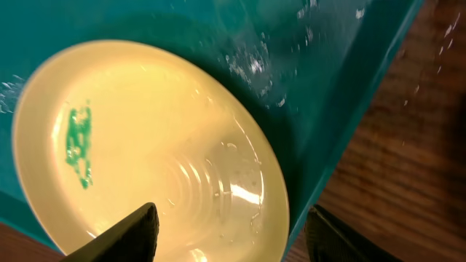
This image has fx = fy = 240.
- sideways and up-down TCP shift to the plate seen at (145,131): Left: 5.7 cm, up: 0.5 cm
- tool tip to the plate seen at (145,131) along axis: 7.0 cm
